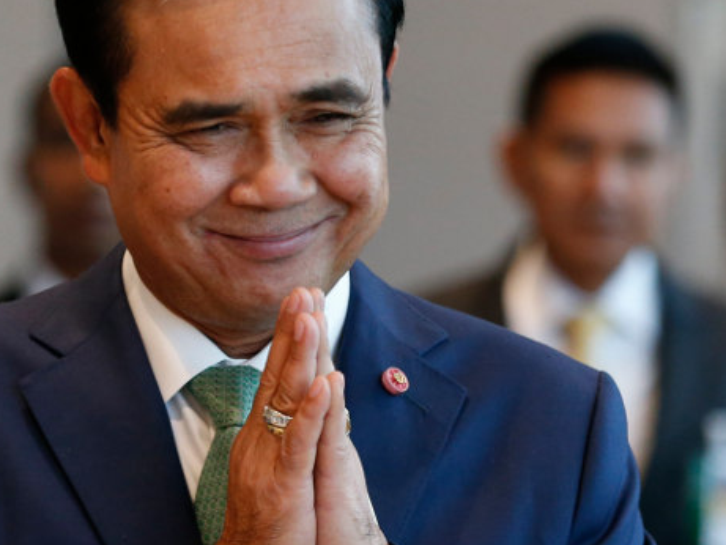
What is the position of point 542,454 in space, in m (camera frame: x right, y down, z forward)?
(0.20, 0.20, 4.16)

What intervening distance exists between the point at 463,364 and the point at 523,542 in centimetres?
30

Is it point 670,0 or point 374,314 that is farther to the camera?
point 670,0

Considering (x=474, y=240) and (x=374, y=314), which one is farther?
(x=474, y=240)

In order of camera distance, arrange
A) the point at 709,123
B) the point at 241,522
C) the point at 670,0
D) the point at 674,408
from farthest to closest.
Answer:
the point at 709,123
the point at 670,0
the point at 674,408
the point at 241,522

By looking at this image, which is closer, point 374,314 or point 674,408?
point 374,314

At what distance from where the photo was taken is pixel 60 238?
10.3m

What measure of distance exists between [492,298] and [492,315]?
0.36 feet

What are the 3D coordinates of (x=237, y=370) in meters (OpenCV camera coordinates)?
(-0.14, 0.11, 4.19)

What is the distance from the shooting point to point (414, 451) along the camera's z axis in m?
4.12

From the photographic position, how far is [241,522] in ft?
12.5

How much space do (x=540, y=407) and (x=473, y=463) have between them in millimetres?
117

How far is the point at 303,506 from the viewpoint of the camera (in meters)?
3.75

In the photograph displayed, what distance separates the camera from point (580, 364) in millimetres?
4376

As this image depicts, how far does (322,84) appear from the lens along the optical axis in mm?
3841

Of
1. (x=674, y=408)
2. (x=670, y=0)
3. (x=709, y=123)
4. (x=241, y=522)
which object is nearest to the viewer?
(x=241, y=522)

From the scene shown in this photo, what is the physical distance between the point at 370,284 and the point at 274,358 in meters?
0.66

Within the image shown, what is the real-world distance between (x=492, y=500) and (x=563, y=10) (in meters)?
10.1

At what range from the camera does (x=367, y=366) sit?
4.22 m

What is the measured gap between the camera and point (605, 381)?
431 centimetres

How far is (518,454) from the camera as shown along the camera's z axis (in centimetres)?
416

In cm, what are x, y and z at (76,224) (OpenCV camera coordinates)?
(-79, -13, 1022)

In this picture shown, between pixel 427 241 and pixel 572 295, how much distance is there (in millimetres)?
5519
